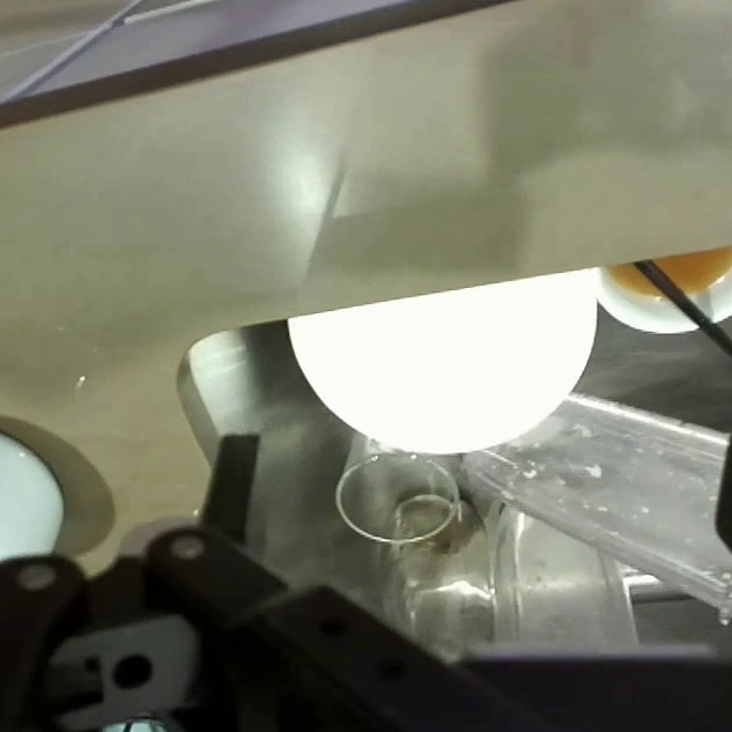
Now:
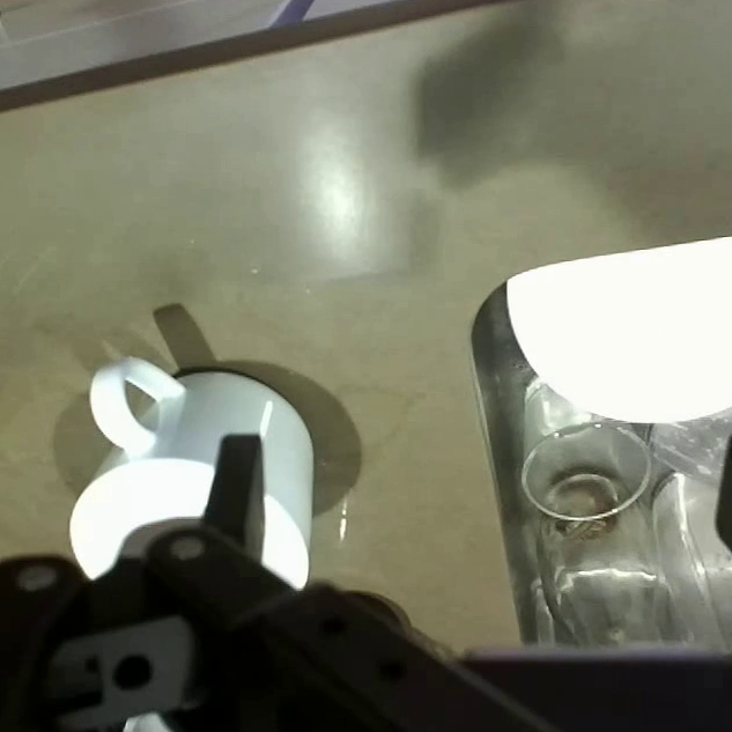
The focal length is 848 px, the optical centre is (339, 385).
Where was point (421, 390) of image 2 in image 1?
[148, 439]
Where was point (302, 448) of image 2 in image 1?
[37, 495]
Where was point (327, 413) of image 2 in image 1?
[71, 461]
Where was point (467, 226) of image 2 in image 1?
[149, 294]
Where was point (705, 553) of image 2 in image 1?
[526, 573]
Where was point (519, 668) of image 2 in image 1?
on the gripper
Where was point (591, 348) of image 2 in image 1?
[375, 384]
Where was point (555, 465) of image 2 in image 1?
[394, 487]
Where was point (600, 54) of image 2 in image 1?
[223, 143]
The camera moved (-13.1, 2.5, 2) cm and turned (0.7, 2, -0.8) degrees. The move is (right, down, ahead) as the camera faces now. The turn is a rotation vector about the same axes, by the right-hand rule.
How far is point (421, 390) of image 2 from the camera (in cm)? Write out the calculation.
Match in image 1: (148, 439)
Lens distortion: small
Corrected for the turn = (148, 439) rotated by (-0.7, -2, 0.8) degrees = (116, 447)
Disparity in x = 116 - 421 = -305 px
Pixels from centre = 116 - 339 = -223 px
Depth = (focal length * move right - pixels from centre * move ahead) / disparity = (848 * (-13.1) - (-223) * 2) / (-305) = (-11108.8 - (-446)) / (-305) = -10662.8 / (-305) = 35.0 cm
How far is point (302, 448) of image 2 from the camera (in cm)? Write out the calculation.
Match in image 1: (37, 495)
Lens distortion: small
Corrected for the turn = (37, 495) rotated by (-0.7, -2, 0.8) degrees = (1, 503)
Disparity in x = 1 - 302 = -301 px
Pixels from centre = 1 - 339 = -338 px
Depth = (focal length * move right - pixels from centre * move ahead) / disparity = (848 * (-13.1) - (-338) * 2) / (-301) = (-11108.8 - (-676)) / (-301) = -10432.8 / (-301) = 34.7 cm
